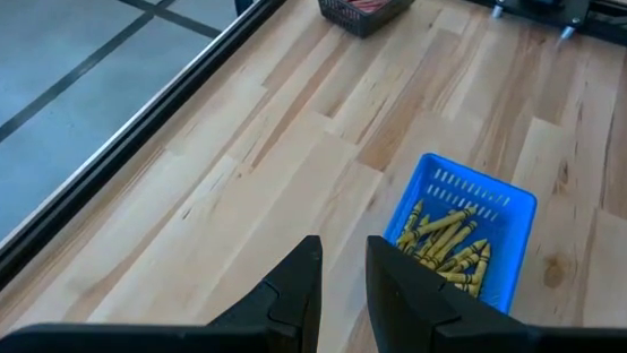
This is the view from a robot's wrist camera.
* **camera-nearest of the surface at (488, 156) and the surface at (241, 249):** the surface at (241, 249)
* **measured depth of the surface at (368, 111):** 48 centimeters
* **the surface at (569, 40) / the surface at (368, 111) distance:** 35 centimeters
